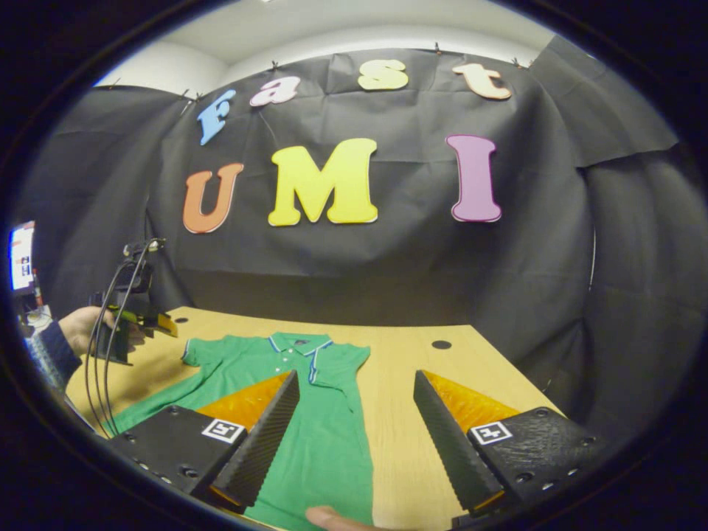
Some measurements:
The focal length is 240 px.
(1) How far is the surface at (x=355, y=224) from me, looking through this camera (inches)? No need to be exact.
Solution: 27 inches.
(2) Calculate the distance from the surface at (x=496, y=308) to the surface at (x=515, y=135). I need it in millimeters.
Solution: 665 millimeters.
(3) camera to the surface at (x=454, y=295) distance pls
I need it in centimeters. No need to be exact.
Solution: 66 centimeters.
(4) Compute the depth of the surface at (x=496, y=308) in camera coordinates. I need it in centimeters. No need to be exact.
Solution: 62 centimeters.
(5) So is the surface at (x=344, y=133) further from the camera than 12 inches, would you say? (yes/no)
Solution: Yes.
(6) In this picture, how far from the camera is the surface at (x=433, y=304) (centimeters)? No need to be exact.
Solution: 69 centimeters.
